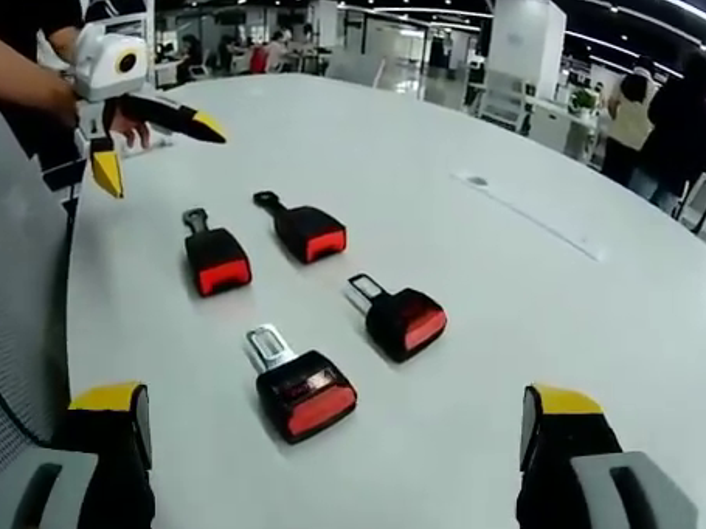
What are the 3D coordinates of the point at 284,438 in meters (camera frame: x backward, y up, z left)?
(-0.182, -0.109, 0.040)

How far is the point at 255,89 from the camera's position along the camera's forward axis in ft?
3.55

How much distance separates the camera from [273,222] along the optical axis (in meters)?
0.35

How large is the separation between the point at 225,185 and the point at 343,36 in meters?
6.12

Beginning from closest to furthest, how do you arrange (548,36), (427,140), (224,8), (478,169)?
1. (478,169)
2. (427,140)
3. (548,36)
4. (224,8)

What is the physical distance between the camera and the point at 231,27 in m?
5.13

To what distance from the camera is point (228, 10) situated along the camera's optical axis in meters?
4.88

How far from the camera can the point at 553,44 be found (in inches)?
124.05

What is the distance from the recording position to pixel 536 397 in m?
0.09

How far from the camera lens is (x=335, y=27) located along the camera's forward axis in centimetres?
517.8

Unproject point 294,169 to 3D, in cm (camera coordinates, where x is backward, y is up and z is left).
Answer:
(-52.1, 15.6, 9.6)

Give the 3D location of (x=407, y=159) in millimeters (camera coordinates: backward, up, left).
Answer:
(-633, 211, -112)

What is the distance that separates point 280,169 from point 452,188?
11.72 inches

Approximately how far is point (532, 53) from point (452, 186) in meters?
4.50

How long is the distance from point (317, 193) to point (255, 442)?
353 millimetres

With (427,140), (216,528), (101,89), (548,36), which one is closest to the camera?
(216,528)

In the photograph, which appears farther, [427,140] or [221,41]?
[221,41]

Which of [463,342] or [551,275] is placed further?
[551,275]

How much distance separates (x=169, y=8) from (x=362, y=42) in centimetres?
390.7

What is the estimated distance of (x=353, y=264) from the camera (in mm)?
342

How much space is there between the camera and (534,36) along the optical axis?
3.17 m

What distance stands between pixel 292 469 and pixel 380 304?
140 millimetres

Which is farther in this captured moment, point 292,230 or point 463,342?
point 292,230
